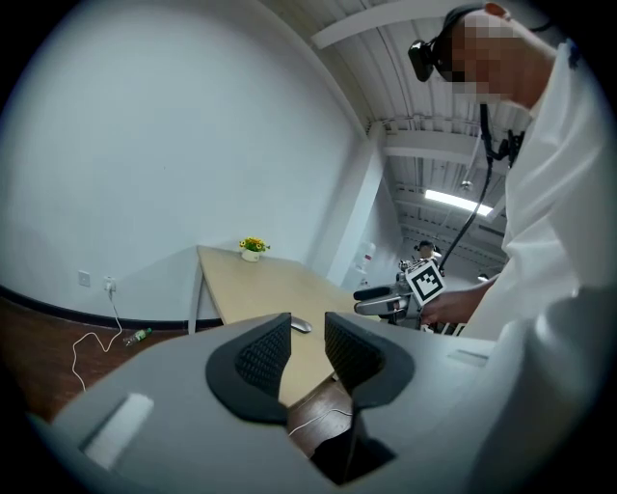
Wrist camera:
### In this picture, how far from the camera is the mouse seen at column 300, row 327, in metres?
Approx. 0.476 metres.

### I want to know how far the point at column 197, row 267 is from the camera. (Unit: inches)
Approx. 33.0 inches.

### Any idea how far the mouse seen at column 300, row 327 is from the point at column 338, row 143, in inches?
Approx. 69.3 inches.

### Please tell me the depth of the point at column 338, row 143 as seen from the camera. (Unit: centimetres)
Approx. 142.0 centimetres.

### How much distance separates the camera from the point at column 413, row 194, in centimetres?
Approx. 303.2 centimetres.

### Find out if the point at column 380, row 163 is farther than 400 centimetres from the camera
Nope.

